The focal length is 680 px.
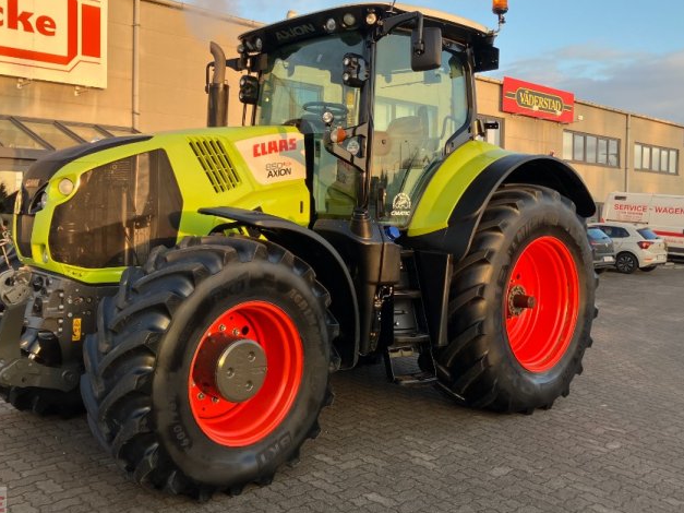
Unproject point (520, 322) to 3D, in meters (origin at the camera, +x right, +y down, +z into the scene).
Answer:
(1.43, 0.53, 5.59)

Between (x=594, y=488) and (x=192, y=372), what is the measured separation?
2275 mm

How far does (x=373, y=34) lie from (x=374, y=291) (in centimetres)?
171

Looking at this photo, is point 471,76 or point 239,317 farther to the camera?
point 471,76

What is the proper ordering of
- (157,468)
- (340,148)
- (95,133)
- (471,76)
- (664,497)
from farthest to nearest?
(95,133) → (471,76) → (340,148) → (664,497) → (157,468)

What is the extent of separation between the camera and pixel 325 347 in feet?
12.4

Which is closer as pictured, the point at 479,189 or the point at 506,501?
the point at 506,501

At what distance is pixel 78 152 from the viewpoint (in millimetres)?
4005

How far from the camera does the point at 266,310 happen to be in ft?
11.9

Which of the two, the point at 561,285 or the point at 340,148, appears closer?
the point at 340,148

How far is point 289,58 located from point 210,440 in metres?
2.89

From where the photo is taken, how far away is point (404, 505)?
11.5ft

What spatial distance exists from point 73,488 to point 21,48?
10.1 meters

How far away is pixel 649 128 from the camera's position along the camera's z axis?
1296 inches

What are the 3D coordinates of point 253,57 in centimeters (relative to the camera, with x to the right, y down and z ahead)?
(-68, -154, 522)

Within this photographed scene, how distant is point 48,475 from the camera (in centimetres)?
372

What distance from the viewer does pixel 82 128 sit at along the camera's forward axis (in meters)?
12.3

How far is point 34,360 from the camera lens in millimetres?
3719

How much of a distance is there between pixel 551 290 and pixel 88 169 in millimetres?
3785

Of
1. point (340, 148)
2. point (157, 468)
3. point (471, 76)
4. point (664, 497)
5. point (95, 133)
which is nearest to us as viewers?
point (157, 468)

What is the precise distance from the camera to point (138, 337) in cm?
306

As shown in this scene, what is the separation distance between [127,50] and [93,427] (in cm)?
1153

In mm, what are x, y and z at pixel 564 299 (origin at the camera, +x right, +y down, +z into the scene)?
(1801, 347, 5648)
